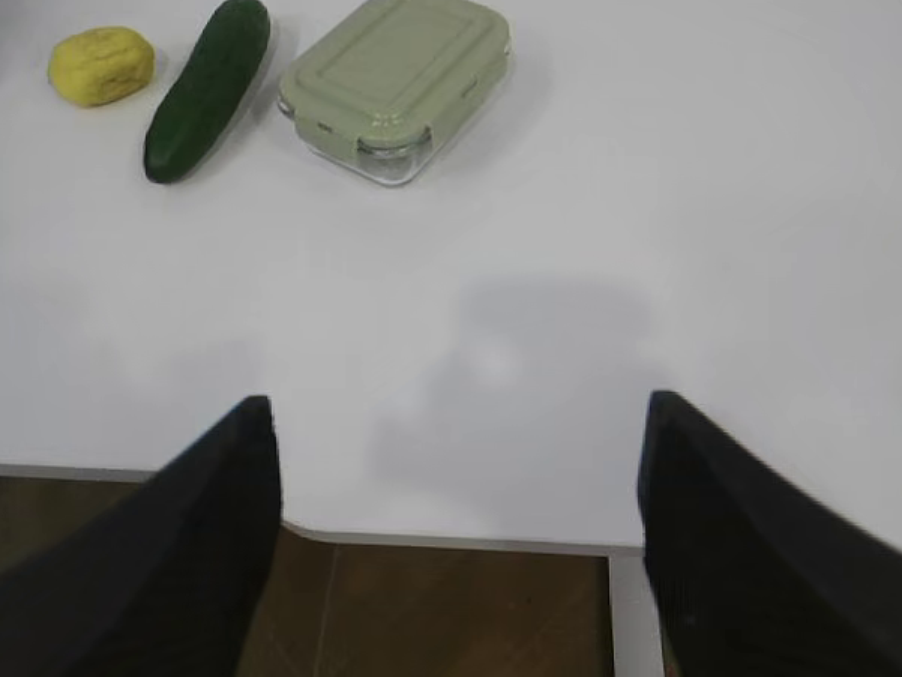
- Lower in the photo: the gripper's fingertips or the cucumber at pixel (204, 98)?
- In the photo, the gripper's fingertips appear lower than the cucumber at pixel (204, 98).
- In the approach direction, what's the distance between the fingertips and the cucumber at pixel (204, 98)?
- Something like 14.8 in.
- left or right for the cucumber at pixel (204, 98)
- Should be left.
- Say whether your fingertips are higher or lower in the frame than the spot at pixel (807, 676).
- The fingertips are higher in the frame.
